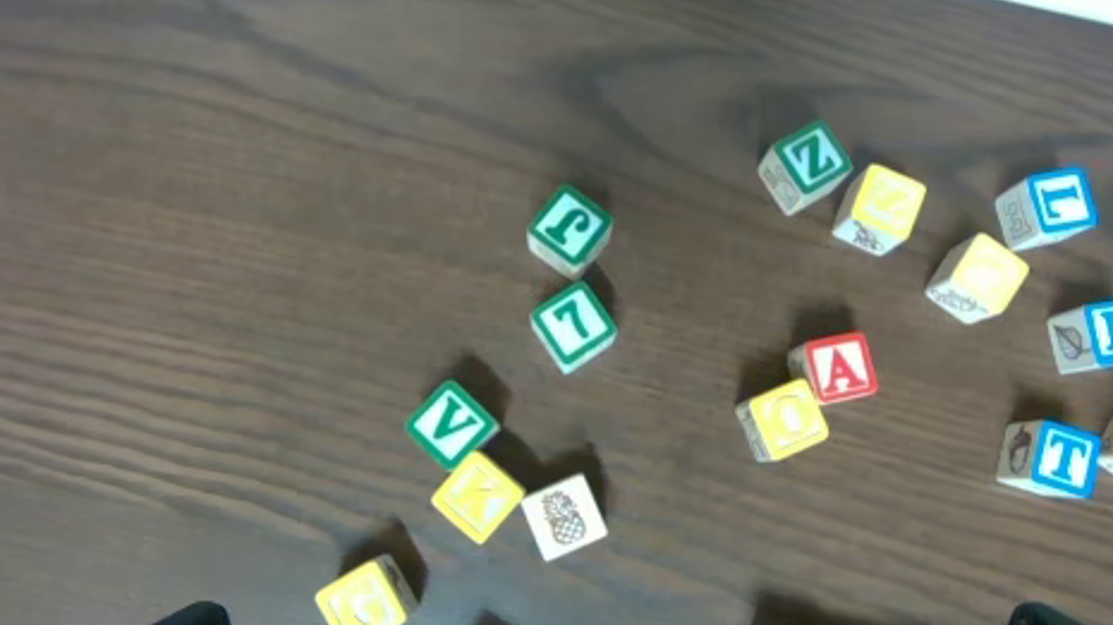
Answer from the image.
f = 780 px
Q1. Width across the yellow block at pixel (477, 494), please.
[a] 0.8 in
[b] 1.2 in
[c] 1.9 in
[d] 2.9 in
A1. b

